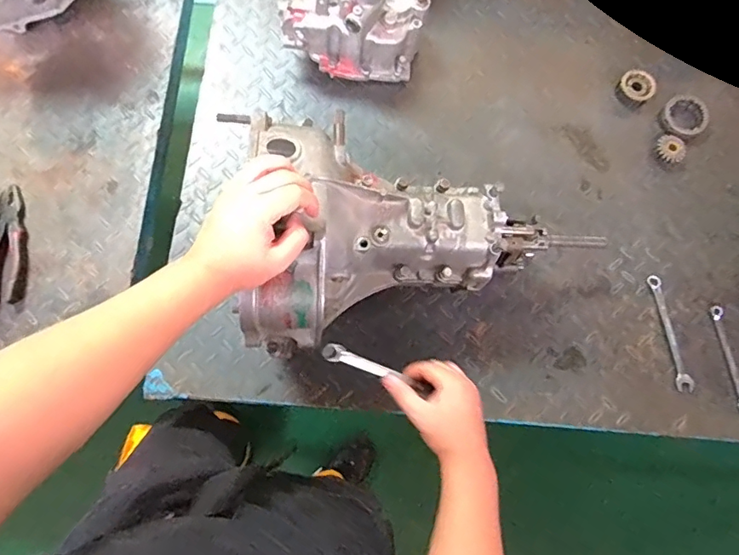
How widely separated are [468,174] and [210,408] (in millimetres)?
845

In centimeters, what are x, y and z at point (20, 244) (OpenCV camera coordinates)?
(-54.3, -5.1, 76.7)

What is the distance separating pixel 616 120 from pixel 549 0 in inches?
9.95

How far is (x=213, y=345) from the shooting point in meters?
0.734

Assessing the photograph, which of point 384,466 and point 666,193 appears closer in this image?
point 666,193

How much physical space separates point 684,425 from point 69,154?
1.050 m

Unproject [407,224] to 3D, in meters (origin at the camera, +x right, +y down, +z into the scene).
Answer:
(0.045, -0.063, 0.581)

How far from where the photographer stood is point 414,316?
0.760 meters

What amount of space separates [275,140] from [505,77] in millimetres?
501

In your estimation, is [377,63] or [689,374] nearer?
[689,374]

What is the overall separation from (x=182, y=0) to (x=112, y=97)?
8.49 inches

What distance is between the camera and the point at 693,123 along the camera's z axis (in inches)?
32.26

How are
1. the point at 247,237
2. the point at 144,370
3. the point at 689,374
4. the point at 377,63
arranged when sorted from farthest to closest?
the point at 377,63, the point at 689,374, the point at 247,237, the point at 144,370

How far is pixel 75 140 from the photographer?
826mm

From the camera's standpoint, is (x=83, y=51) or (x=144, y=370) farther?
(x=83, y=51)

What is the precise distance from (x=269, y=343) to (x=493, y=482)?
0.940 ft

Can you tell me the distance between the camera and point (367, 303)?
76.1 centimetres

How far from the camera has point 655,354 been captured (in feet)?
2.433

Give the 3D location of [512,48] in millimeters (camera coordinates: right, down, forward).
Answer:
(250, -401, 866)

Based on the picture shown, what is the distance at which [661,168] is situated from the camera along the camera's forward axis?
807 millimetres

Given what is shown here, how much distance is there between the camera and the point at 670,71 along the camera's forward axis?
2.889 ft

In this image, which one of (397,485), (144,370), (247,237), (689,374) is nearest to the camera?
(144,370)

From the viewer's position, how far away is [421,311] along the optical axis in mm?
759
